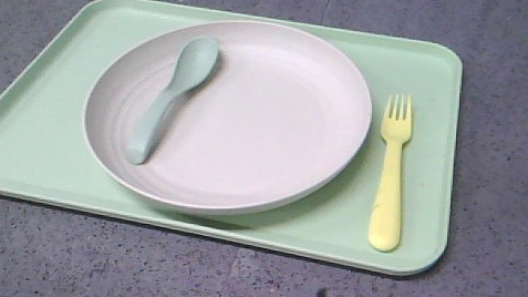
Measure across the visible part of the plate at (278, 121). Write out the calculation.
Physical size ≈ 22.0 cm
Edges: (84, 124), (369, 110)
Size in the image = √((369 − 84)² + (124 − 110)²) = 285 px
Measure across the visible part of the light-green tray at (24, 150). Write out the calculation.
Physical size ≈ 37.7 cm
Edges: (1, 96), (452, 164)
Size in the image = √((452 − 1)² + (164 − 96)²) = 456 px
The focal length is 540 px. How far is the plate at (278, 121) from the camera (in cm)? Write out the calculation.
Distance from the camera = focal length × physical size / size in the image = 540 × 22.0 / 285 = 41.7 cm
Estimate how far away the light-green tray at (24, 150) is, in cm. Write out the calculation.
Distance from the camera = focal length × physical size / size in the image = 540 × 37.7 / 456 = 44.6 cm
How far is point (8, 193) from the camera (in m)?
0.396
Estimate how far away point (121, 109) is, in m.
0.453
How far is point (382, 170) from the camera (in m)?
0.426
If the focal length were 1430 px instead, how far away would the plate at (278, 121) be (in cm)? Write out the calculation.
Distance from the camera = focal length × physical size / size in the image = 1430 × 22.0 / 285 = 110.4 cm
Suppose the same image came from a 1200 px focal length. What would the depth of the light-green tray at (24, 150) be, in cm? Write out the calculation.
Distance from the camera = focal length × physical size / size in the image = 1200 × 37.7 / 456 = 99.2 cm
